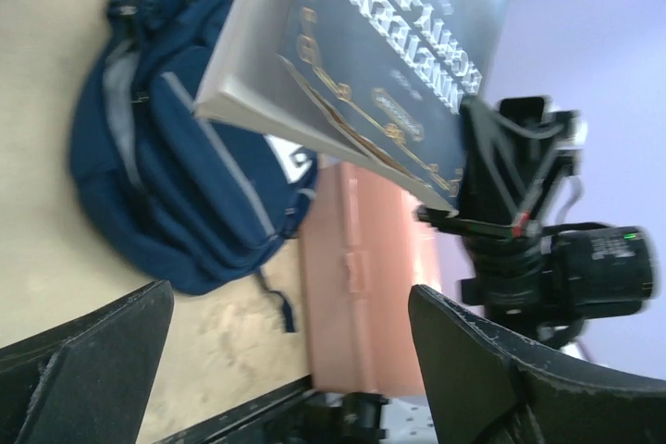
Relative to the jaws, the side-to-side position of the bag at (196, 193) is 4.6 inches to the left.
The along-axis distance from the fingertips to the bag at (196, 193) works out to 9.3 inches.
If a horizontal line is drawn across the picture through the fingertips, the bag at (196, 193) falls above it.
